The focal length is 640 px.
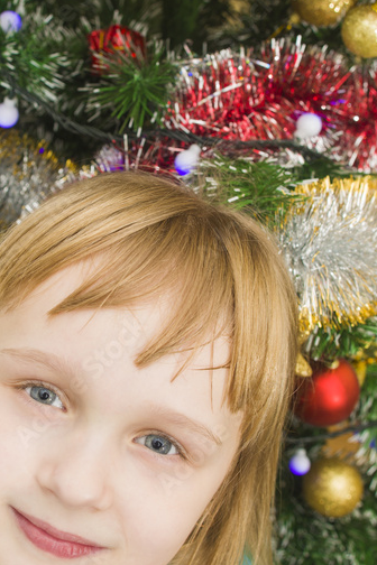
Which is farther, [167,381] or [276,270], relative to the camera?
[276,270]

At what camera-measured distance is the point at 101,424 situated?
1.59ft

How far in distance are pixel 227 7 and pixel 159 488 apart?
2.18 ft

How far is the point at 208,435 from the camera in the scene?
511 millimetres

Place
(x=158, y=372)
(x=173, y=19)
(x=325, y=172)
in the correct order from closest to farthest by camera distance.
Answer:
1. (x=158, y=372)
2. (x=325, y=172)
3. (x=173, y=19)

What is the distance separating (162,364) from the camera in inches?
19.2

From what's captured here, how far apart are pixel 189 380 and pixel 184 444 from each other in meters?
0.05

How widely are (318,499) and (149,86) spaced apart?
1.81ft

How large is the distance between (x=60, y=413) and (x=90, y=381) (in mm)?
50

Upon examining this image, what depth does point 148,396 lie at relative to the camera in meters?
0.48

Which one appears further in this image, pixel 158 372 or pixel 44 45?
pixel 44 45

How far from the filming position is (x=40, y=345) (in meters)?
0.49

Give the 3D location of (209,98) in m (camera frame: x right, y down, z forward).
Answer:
(0.02, -0.19, 0.64)

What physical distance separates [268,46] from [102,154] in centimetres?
22

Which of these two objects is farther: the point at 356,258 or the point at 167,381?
the point at 356,258

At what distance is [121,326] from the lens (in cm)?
49

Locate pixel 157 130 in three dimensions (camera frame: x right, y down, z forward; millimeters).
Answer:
(-31, -151, 627)

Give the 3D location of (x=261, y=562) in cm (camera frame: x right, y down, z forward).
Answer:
(8, 30, 73)

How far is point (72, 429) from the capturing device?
492mm

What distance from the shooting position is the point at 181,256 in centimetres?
53

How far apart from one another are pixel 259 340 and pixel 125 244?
0.46 ft

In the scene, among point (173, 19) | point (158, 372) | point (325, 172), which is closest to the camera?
point (158, 372)

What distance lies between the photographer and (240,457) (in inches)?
24.2
